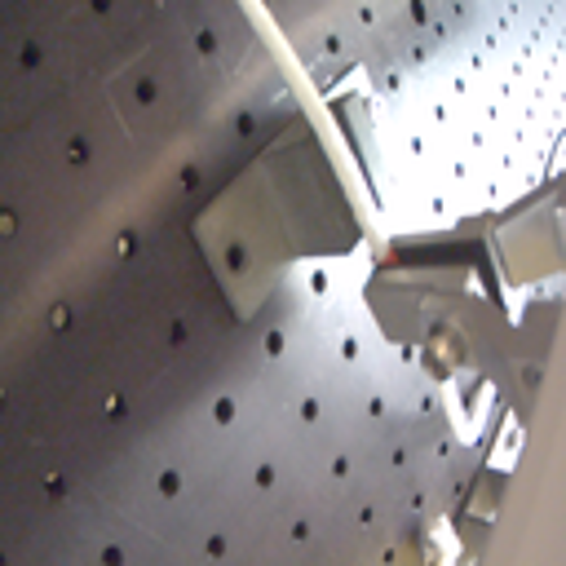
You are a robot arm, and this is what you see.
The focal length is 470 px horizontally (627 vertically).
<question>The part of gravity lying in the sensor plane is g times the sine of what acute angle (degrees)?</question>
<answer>Roughly 35 degrees.</answer>
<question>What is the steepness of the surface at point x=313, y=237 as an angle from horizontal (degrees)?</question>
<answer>Roughly 90 degrees.</answer>
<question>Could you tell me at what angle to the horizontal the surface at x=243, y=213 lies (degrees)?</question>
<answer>Roughly 2 degrees.</answer>
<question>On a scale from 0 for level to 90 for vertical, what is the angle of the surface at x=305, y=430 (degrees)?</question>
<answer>Roughly 0 degrees.</answer>
